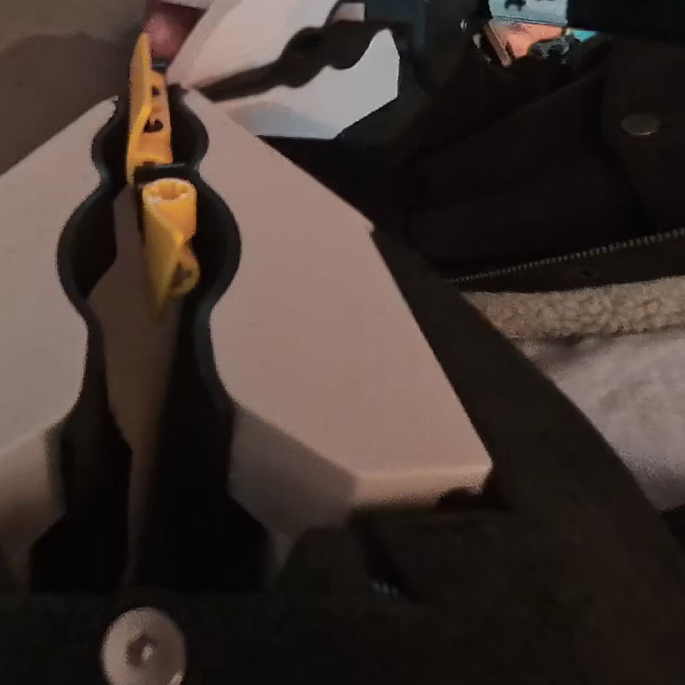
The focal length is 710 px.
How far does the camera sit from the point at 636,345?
1.146ft

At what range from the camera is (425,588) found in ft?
0.223

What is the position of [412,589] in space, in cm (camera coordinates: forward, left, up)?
(6.9, -0.4, -1.9)

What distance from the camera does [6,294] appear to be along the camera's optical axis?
0.259 feet

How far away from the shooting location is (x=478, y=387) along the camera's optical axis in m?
0.084

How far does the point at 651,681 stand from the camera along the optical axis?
67 millimetres

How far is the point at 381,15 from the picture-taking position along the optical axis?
0.731ft

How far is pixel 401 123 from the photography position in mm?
243

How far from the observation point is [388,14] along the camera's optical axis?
0.730 ft

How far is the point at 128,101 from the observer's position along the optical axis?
0.375 ft
